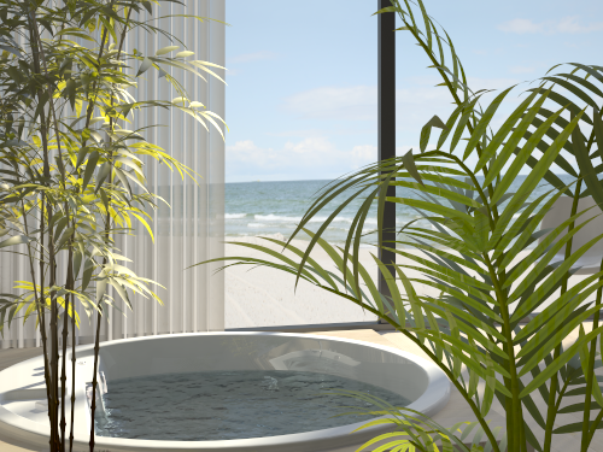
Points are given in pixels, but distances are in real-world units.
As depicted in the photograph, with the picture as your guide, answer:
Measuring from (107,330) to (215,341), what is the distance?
26.2 inches

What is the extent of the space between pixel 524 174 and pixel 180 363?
1198cm

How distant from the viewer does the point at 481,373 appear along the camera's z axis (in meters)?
1.48

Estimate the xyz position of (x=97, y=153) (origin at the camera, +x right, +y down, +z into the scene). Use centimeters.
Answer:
(-43, -15, 226)

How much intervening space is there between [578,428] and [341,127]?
1406cm

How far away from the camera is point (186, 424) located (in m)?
3.74

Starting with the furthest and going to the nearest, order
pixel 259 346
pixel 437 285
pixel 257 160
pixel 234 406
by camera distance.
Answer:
pixel 257 160, pixel 259 346, pixel 234 406, pixel 437 285

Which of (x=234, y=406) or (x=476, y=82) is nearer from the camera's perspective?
(x=234, y=406)

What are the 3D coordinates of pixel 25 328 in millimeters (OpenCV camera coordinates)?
(-1232, 451, 4914)

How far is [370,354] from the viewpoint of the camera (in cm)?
428

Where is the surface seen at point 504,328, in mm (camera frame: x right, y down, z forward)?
(280, 140, 1488)

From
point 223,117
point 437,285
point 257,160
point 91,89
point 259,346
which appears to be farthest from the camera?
point 257,160

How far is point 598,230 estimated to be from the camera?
17.0 ft

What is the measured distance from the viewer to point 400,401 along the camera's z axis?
13.1ft

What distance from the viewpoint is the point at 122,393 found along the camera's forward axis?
4.16 meters

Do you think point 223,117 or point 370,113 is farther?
point 370,113

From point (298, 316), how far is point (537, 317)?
47.8 ft

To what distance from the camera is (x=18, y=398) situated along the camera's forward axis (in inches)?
144

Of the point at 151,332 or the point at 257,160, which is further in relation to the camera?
the point at 257,160

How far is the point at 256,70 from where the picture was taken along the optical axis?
15.4m

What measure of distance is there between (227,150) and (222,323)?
10563 millimetres

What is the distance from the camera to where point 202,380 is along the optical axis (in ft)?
14.3

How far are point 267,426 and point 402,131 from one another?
1229 centimetres
